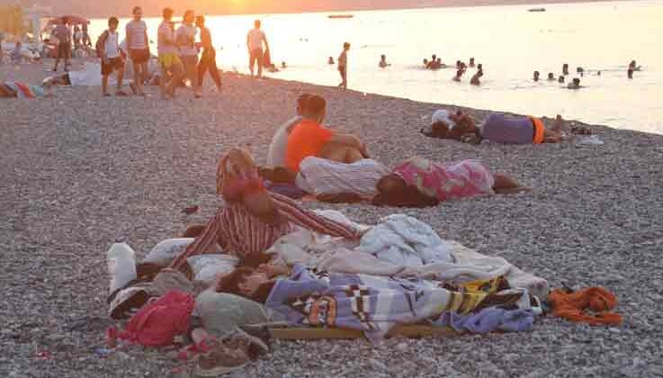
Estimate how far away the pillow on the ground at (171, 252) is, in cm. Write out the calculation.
Endpoints: (142, 260), (194, 238)
Real size ≈ 39.5 cm
Apparent size = √((194 - 142)² + (260 - 238)²) = 56 px
Focal length ≈ 860 px
Depth = focal length · real size / apparent size = 860 · 39.5 / 56 = 606.6 cm
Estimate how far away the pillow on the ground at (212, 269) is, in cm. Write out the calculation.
Endpoints: (187, 261), (237, 261)
Real size ≈ 32.6 cm
Apparent size = 237 - 187 = 50 px
Depth = focal length · real size / apparent size = 860 · 32.6 / 50 = 560.7 cm
